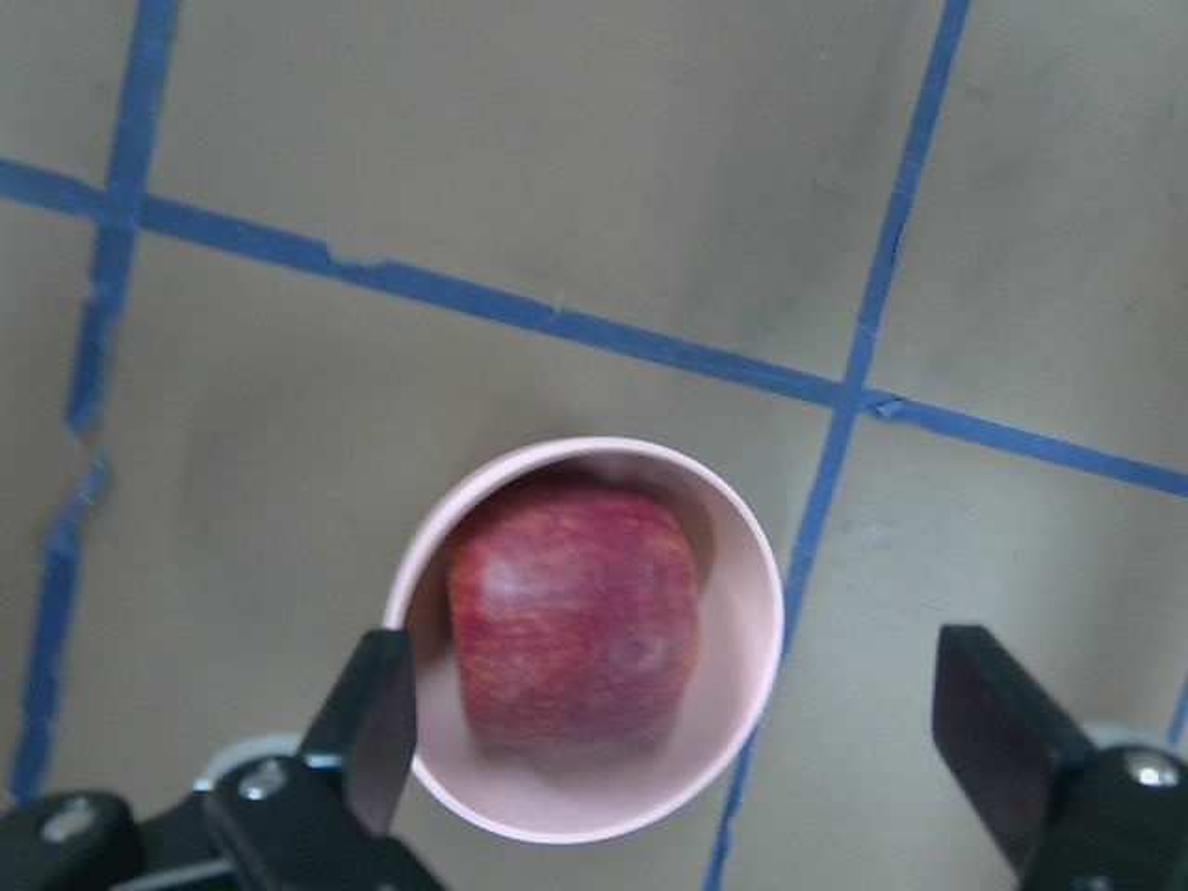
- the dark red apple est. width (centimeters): 7
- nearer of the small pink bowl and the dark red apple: dark red apple
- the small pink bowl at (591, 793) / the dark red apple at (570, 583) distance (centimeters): 8
